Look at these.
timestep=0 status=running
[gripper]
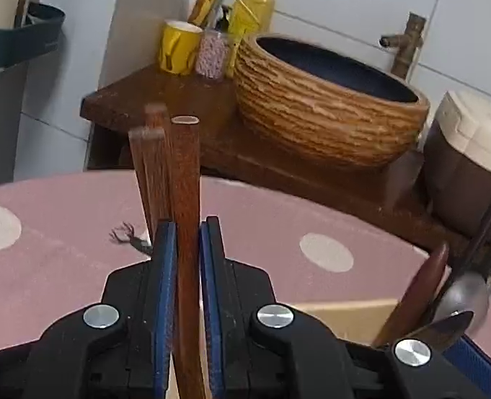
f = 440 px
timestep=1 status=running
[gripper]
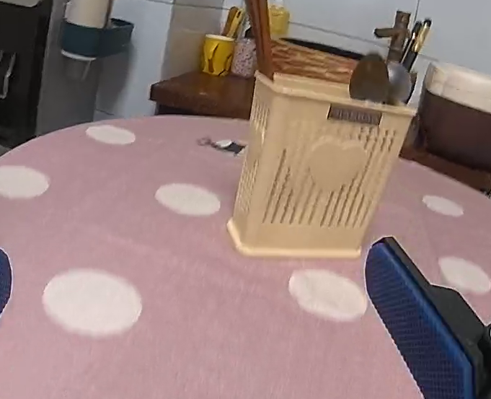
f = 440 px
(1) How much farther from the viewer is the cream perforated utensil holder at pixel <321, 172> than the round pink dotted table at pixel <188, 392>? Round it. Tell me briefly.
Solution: Something like 13 cm.
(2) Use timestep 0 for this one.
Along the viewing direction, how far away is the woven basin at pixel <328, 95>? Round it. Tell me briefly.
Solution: Roughly 65 cm.
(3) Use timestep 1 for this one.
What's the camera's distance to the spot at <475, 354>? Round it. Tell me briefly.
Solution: The depth is 7 cm.
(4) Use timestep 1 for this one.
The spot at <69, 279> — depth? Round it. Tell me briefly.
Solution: Looks like 31 cm.
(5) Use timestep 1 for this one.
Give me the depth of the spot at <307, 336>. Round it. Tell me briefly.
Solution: Roughly 32 cm from the viewpoint.
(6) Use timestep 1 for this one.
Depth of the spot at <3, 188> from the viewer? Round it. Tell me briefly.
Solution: It's 40 cm away.
